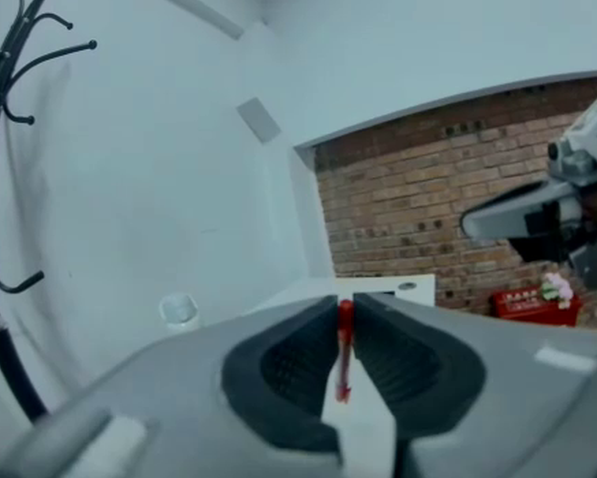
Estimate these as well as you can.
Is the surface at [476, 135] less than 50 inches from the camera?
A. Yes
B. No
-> A
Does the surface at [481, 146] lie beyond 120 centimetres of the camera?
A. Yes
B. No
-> B
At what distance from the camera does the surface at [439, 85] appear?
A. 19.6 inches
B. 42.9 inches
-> A
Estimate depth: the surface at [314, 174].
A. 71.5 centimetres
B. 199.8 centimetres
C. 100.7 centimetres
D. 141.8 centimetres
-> C
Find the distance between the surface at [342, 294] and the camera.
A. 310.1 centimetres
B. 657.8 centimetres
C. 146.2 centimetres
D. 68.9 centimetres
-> D
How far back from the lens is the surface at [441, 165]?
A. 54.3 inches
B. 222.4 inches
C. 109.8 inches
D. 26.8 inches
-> D
